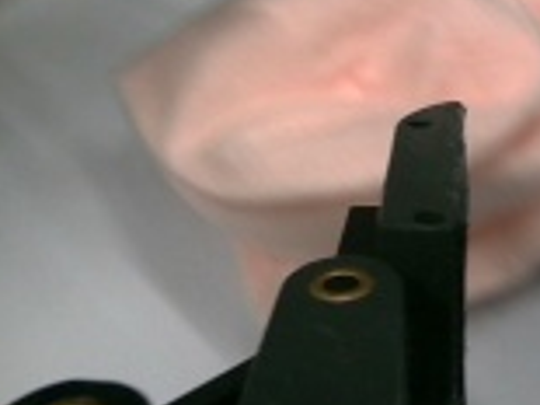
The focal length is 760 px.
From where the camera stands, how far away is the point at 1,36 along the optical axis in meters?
0.229

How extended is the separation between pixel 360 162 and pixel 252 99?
2.2 centimetres

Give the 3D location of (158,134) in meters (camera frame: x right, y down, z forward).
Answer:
(-0.017, -0.011, 0.129)

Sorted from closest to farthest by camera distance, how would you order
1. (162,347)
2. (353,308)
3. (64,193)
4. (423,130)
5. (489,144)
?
(353,308), (423,130), (489,144), (162,347), (64,193)

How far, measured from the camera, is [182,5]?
0.705 ft

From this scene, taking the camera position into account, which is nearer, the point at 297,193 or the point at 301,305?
the point at 301,305

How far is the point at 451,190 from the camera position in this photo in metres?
0.074

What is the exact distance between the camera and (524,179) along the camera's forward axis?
0.116 metres

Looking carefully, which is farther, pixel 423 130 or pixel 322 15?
pixel 322 15

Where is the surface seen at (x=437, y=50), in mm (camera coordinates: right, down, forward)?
(27, -24, 118)

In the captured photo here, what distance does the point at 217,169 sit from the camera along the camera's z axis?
0.395ft

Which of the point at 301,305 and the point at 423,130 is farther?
the point at 423,130

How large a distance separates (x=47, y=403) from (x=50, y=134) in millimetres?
150

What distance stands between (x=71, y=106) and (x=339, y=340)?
0.530 feet

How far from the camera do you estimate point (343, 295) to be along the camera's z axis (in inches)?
2.58

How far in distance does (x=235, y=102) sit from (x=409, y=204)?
0.057m

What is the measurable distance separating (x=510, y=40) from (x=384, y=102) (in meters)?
0.022

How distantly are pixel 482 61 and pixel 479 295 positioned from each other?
0.050 m

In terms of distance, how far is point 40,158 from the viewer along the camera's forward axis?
0.202 meters

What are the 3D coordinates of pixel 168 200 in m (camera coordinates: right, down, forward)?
(-0.022, -0.001, 0.184)

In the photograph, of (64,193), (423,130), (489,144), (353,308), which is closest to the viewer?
(353,308)

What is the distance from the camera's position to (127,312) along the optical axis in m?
0.173

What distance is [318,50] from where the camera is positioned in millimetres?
125
